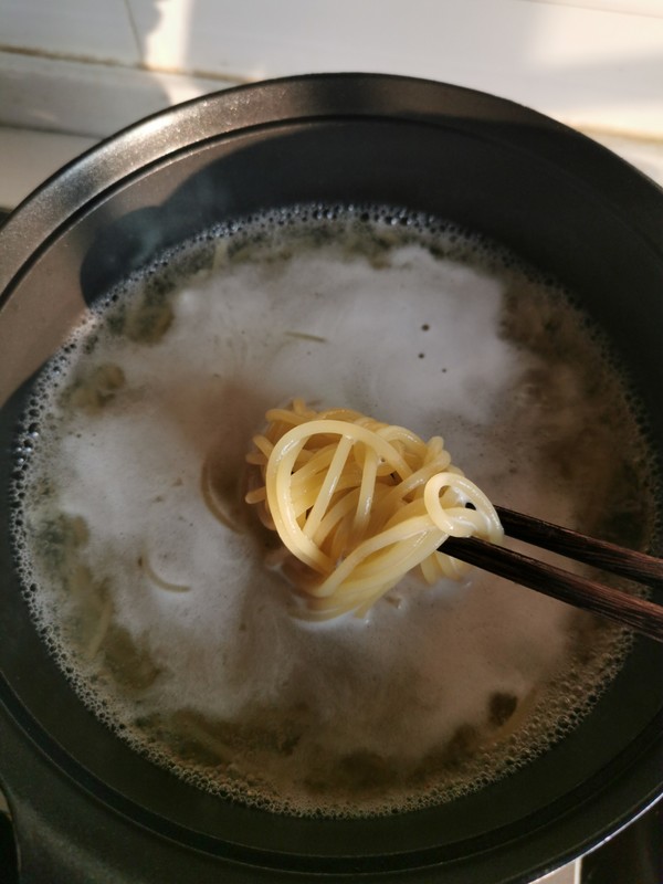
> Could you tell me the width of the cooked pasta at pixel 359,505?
58 mm
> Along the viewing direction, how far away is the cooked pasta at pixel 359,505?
355 mm
